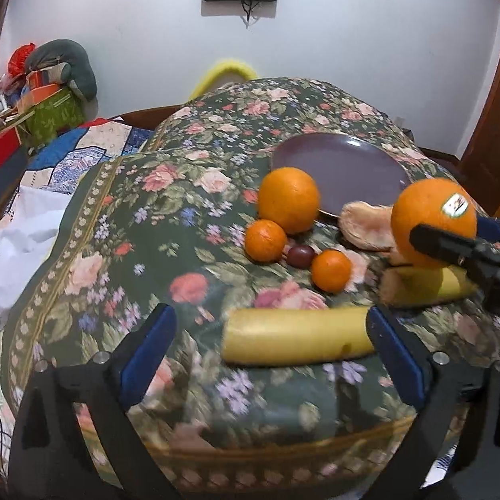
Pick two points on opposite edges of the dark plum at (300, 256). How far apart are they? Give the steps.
True size ≈ 2.2 cm
Edge pixels: (295, 267), (306, 245)
Size in the image = √((306 − 295)² + (267 − 245)²) = 25 px
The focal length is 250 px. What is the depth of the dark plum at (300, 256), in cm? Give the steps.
Distance = focal length × true size / size in the image = 250 × 2.2 / 25 = 22.0 cm
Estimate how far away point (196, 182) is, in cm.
27.0
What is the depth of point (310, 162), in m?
0.330
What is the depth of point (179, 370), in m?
0.140
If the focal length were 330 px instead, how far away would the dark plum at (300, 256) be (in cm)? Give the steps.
Distance = focal length × true size / size in the image = 330 × 2.2 / 25 = 29.0 cm
